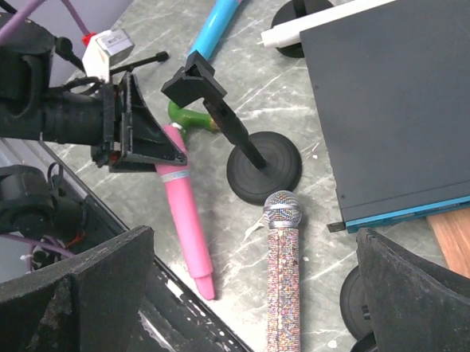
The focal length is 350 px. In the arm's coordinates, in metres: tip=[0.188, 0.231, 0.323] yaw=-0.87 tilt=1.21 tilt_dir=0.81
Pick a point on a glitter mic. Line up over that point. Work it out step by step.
Glitter mic: at (282, 214)
Spot straight below the gripper: (337, 281)
Gap right in the image ~ -0.058 m
Gap up in the image ~ 0.079 m
Image right, in the arm's axes = (cos(yaw), sin(yaw)) = (cos(-0.87), sin(-0.87)) = (0.645, -0.764)
Image up, in the arm's axes = (-sin(yaw), cos(yaw)) = (0.764, 0.645)
Move = gap right * image right + gap up * image up = -0.058 * (0.645, -0.764) + 0.079 * (0.764, 0.645) = (0.023, 0.095) m
Target = tip + move = (0.188, 0.231) + (0.023, 0.095) = (0.211, 0.326) m
Length of the move = sqrt(0.023**2 + 0.095**2) = 0.098 m
Lined up to begin with (within 0.02 m)? 0.098 >= 0.02, so no
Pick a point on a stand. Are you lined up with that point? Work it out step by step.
Stand: at (264, 161)
Spot straight below the gripper: (337, 281)
Gap right in the image ~ -0.086 m
Gap up in the image ~ 0.159 m
Image right, in the arm's axes = (cos(yaw), sin(yaw)) = (cos(-0.87), sin(-0.87)) = (0.645, -0.764)
Image up, in the arm's axes = (-sin(yaw), cos(yaw)) = (0.764, 0.645)
Move = gap right * image right + gap up * image up = -0.086 * (0.645, -0.764) + 0.159 * (0.764, 0.645) = (0.066, 0.168) m
Target = tip + move = (0.188, 0.231) + (0.066, 0.168) = (0.254, 0.399) m
Length of the move = sqrt(0.066**2 + 0.168**2) = 0.180 m
Lined up (within 0.02 m)? 0.180 >= 0.02, so no
